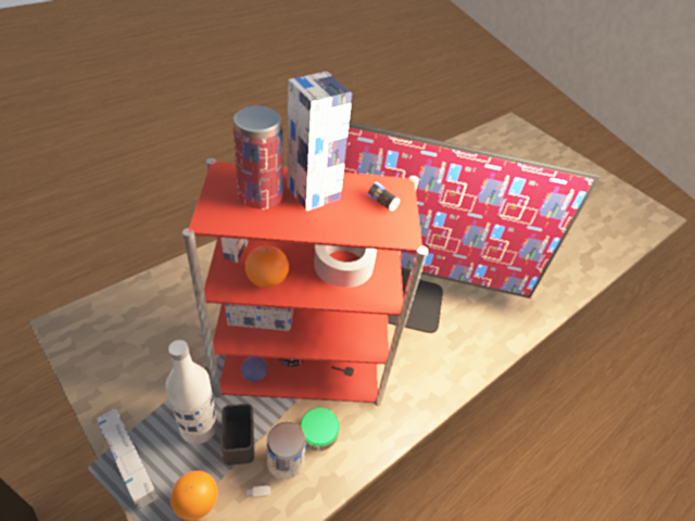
Operator: checking depth order, the spot at pixel (x=469, y=138) or the spot at pixel (x=306, y=191) nearer the camera?
Robot: the spot at pixel (x=306, y=191)
Operator: am i right that the can located at (x=286, y=450) is further from camera than the box located at (x=316, y=138)
Robot: yes
Operator: Quick one: depth of the spot at pixel (x=368, y=241) (metres)? Round it.
Robot: about 0.80 metres
Operator: what depth is the bin located at (x=237, y=434) at
Measure in metres. Round it.
Robot: about 1.08 metres
Operator: Which is the more faraway one, the spot at pixel (x=377, y=356) or the spot at pixel (x=605, y=346)?
Robot: the spot at pixel (x=605, y=346)
